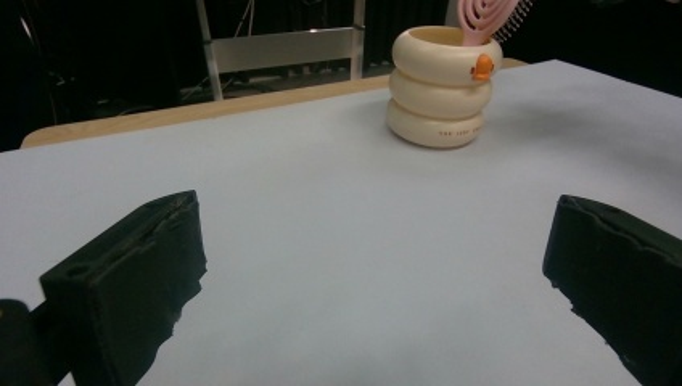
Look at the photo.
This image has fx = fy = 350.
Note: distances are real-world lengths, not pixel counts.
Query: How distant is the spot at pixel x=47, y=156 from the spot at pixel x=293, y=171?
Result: 23.4 centimeters
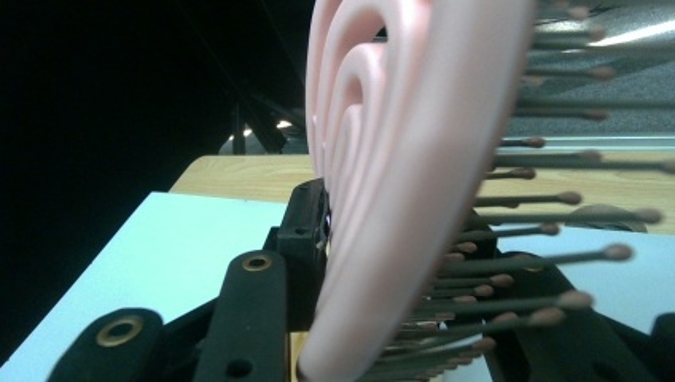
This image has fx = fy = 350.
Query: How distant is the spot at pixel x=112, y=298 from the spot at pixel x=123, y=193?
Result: 78.1 centimeters
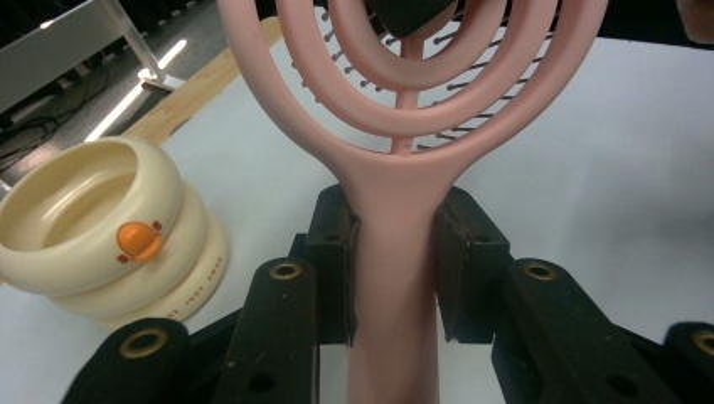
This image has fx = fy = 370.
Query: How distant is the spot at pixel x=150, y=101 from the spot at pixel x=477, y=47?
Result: 184.4 centimeters
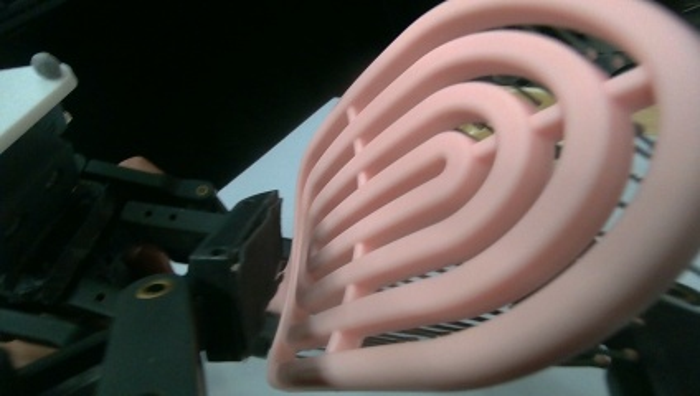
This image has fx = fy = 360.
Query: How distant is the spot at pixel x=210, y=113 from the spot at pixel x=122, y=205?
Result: 102.4 centimeters
